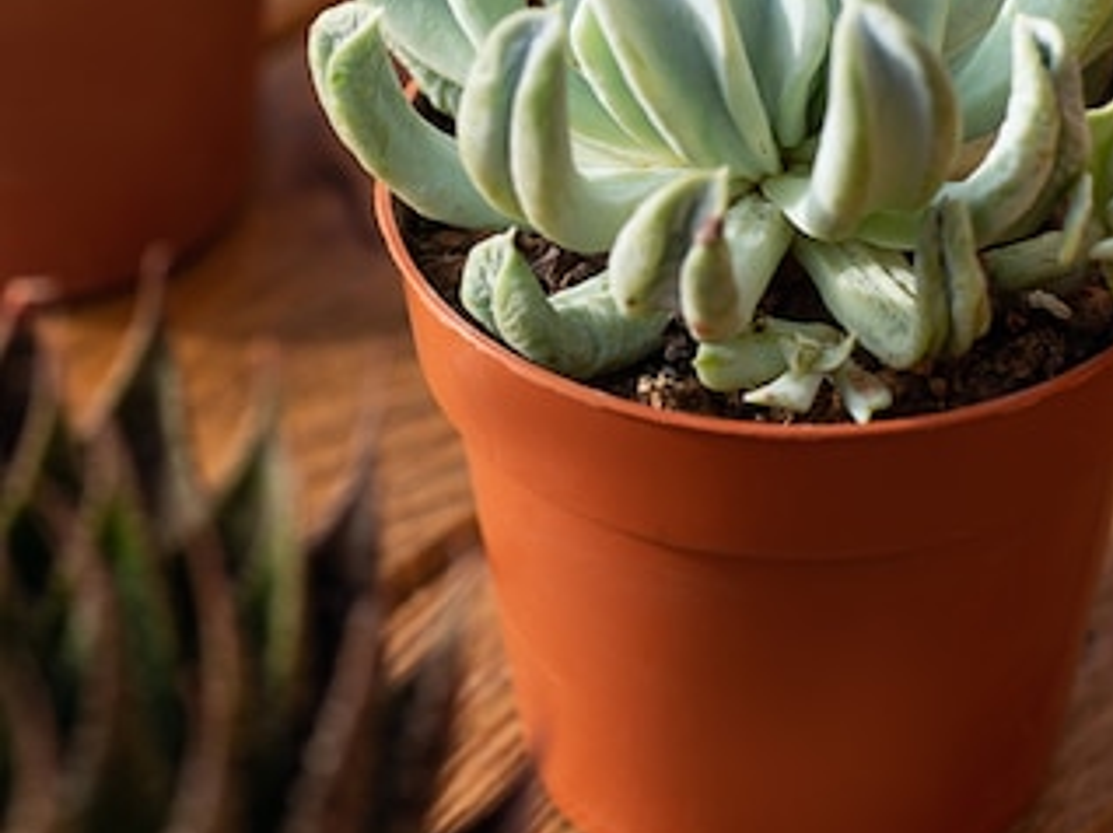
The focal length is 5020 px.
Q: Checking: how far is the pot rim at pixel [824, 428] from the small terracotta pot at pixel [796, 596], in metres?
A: 0.018 m
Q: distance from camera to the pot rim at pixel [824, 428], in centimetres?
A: 34.9 cm
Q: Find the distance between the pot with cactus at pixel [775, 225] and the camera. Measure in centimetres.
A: 35.3 cm
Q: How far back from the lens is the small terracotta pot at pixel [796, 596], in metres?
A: 0.362 m
